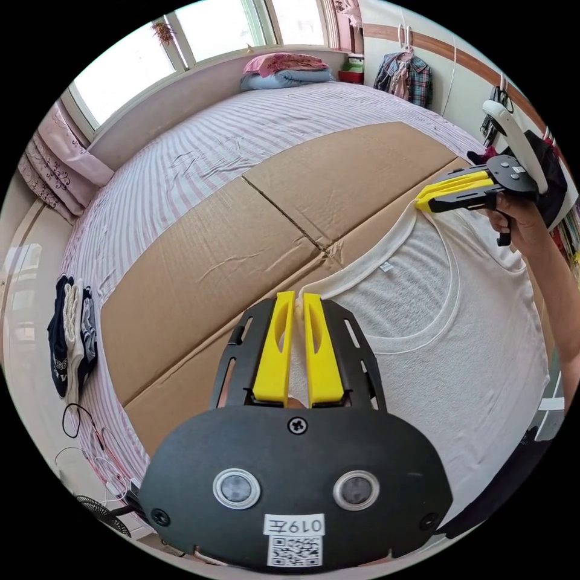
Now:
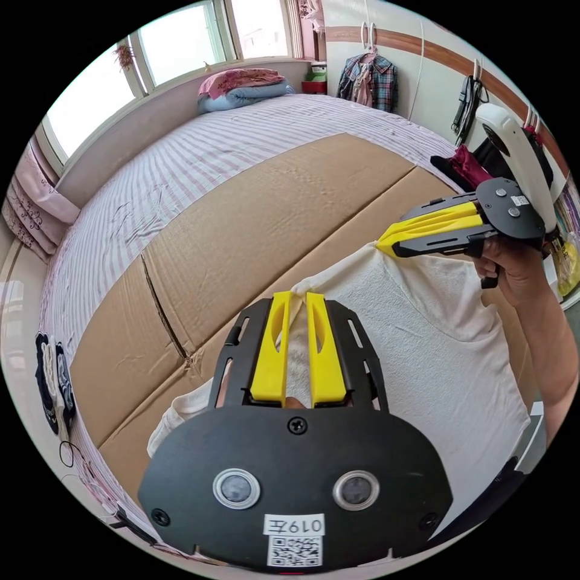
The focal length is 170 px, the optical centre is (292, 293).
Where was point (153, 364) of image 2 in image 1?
[273, 260]
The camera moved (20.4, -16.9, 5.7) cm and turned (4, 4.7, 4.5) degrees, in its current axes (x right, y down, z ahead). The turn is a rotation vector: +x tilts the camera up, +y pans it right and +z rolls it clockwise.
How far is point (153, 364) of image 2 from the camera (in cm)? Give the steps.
In image 1: (273, 260)
Lens distortion: too large to triangulate
Estimated depth ~ 24.0 cm
